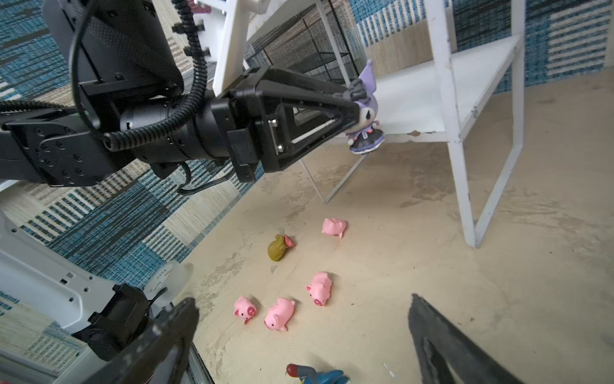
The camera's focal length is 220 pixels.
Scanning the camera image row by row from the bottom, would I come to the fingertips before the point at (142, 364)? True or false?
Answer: false
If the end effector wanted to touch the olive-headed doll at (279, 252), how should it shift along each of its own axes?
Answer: left by 45 millimeters, then down by 208 millimeters, then forward by 268 millimeters
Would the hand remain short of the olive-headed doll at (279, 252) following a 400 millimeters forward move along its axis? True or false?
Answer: false
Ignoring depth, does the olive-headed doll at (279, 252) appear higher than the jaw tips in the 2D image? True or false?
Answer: true
